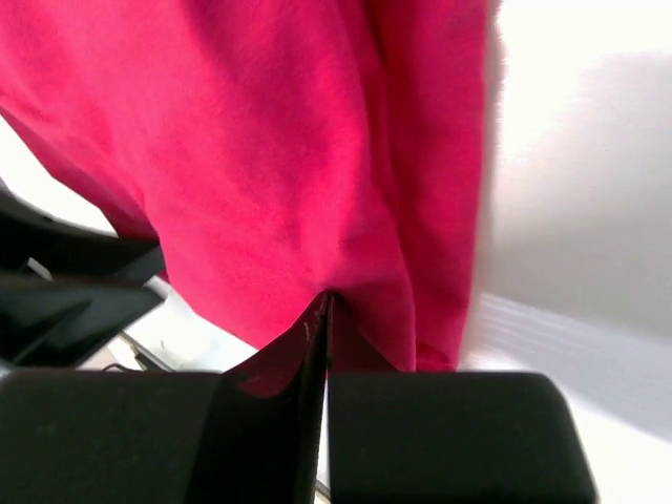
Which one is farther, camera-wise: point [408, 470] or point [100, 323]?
Point [100, 323].
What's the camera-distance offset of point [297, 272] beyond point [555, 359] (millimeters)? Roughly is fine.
Approx. 27 millimeters.
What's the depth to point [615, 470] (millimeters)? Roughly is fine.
Approx. 139 millimeters.
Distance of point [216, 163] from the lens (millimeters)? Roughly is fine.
Approx. 144 millimeters.
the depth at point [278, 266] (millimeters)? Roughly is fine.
Approx. 160 millimeters.
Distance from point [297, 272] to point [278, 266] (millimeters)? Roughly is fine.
Approx. 10 millimeters.
